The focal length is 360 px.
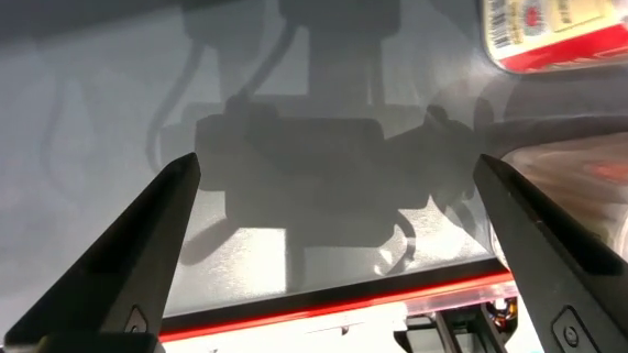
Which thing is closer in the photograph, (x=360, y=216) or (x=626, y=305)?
(x=626, y=305)

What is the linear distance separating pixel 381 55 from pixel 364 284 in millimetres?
101

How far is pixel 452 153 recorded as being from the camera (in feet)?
0.51

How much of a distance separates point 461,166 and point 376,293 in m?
0.07

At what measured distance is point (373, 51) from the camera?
15.2cm

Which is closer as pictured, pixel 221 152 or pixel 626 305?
pixel 626 305

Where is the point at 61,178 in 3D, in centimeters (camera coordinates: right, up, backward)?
(-11.3, -0.1, -16.0)

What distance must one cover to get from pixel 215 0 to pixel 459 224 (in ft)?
0.47

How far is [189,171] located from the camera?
122 mm

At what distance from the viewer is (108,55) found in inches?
6.02

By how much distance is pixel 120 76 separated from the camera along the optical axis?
154 millimetres

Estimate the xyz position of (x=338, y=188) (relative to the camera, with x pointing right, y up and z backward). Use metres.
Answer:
(0.011, -0.005, -0.159)

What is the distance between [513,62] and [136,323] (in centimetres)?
15.3

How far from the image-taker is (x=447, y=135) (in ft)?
0.51

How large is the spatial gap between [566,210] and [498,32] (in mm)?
71

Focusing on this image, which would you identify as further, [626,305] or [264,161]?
[264,161]

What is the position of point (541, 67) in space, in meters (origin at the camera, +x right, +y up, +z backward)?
(0.089, 0.043, -0.140)

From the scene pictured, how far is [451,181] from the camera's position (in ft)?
0.52

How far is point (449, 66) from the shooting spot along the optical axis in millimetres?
152

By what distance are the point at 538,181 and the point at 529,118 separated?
41 mm

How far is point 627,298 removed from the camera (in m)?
0.07
